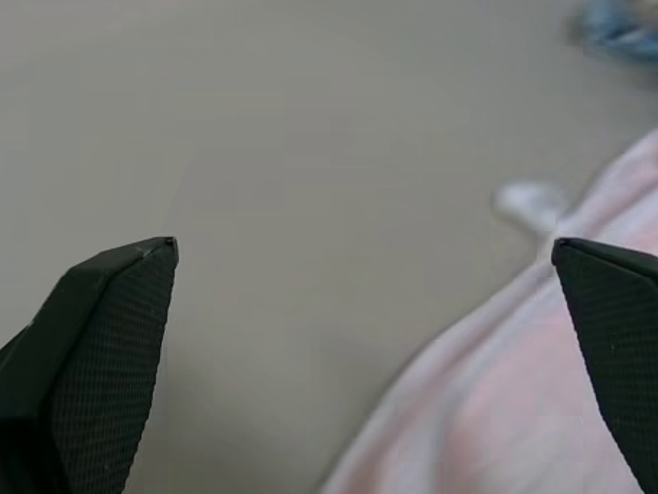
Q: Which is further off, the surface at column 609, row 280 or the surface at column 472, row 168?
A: The surface at column 472, row 168
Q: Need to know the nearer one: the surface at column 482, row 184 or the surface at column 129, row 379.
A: The surface at column 129, row 379
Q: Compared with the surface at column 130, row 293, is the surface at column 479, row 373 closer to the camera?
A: No
